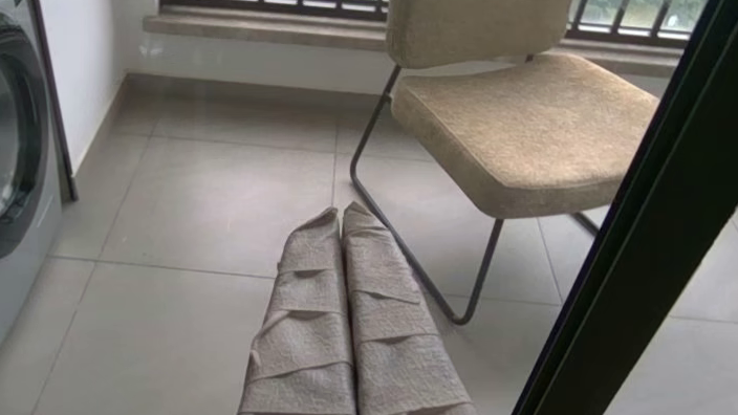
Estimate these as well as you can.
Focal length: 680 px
* **the spot at pixel (606,264) ↔ the black door post @ (690,198) distance:** 0.11 metres.
* **the black door post @ (690,198) distance to camera:** 0.65 metres.
* **line length the spot at pixel (400,49) to the spot at pixel (29,100):** 0.86 metres.
* **the spot at pixel (147,214) range from camera:** 1.75 metres.
* **distance from camera to the spot at pixel (397,168):** 2.03 metres.
